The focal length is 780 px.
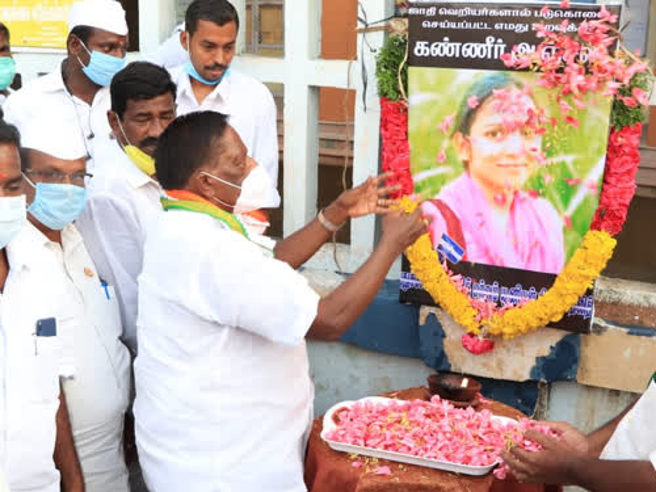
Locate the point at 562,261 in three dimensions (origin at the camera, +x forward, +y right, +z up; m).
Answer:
(3.30, 0.98, -0.07)

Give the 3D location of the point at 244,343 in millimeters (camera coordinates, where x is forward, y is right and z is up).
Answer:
(2369, -254, -296)

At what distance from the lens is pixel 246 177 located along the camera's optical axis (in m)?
2.45

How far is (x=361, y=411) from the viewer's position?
3.03 meters

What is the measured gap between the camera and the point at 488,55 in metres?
3.22

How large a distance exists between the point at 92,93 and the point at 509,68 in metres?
2.01

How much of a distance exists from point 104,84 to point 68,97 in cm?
20

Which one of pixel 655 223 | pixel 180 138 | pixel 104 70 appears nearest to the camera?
pixel 180 138

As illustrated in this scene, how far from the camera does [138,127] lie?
322cm

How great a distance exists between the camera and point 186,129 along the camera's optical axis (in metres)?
2.38

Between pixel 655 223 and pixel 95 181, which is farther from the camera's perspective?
pixel 655 223

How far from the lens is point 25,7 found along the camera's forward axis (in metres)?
4.51

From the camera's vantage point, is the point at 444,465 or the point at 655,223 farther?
the point at 655,223

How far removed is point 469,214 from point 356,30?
99 centimetres

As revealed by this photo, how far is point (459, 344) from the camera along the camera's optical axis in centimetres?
363

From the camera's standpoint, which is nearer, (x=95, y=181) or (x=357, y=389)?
(x=95, y=181)

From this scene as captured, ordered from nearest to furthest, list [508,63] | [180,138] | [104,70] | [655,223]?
1. [180,138]
2. [508,63]
3. [104,70]
4. [655,223]

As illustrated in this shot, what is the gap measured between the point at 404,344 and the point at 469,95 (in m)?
1.26

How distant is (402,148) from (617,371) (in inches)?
54.1

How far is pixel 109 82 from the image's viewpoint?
380 cm

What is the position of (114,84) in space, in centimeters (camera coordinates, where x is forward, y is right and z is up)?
(324, -90, 68)

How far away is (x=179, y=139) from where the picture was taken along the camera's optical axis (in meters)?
2.36

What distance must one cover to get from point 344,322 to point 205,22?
187 cm
